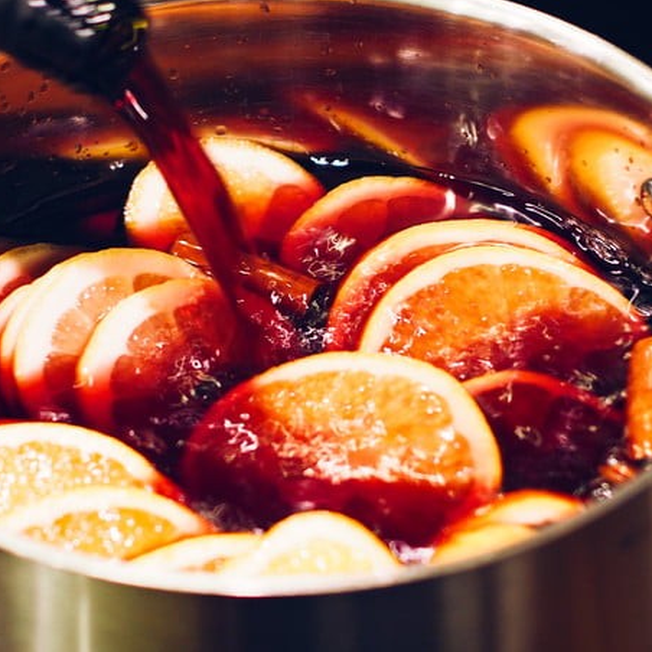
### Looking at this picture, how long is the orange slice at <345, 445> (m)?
I'd put the orange slice at <345, 445> at 0.074 m.

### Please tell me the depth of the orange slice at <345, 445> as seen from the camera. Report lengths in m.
Depth: 0.490 m.

